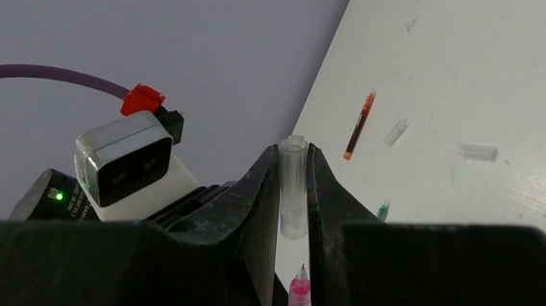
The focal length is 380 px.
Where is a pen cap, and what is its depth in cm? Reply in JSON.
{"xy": [292, 149], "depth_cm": 13.8}
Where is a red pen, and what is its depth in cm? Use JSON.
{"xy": [367, 106], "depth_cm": 62.1}
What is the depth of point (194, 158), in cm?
75.7
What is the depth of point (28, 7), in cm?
61.1
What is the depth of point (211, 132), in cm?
76.5
